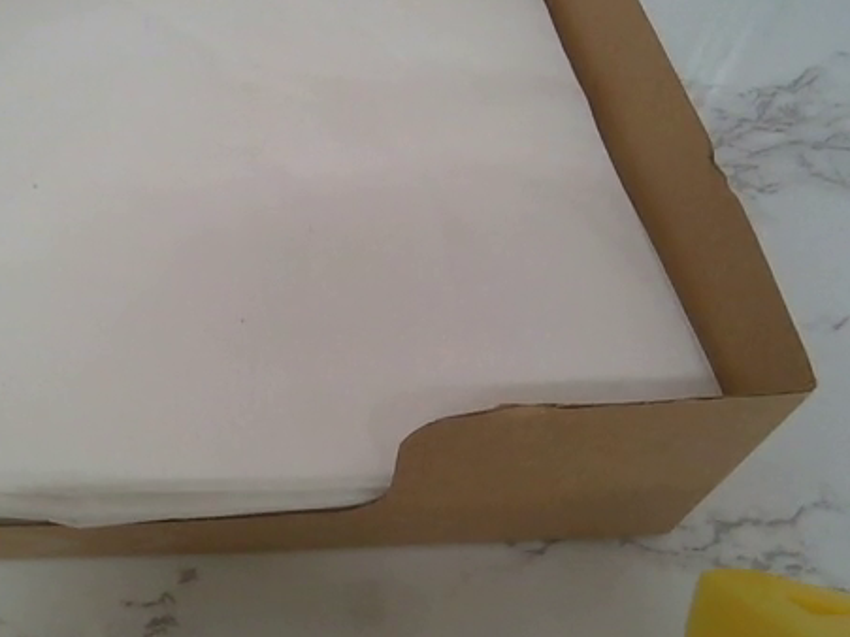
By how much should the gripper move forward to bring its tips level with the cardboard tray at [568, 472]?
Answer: 0.035m
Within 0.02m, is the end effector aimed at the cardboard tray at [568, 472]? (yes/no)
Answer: no
